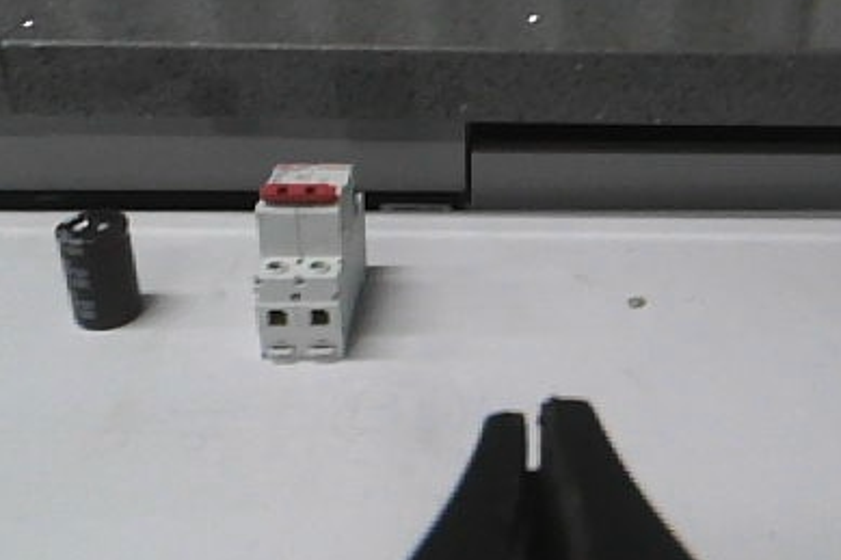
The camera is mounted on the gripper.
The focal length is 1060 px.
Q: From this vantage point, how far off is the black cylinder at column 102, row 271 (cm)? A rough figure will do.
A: 47 cm
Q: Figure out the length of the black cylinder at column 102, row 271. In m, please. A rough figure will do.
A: 0.05 m
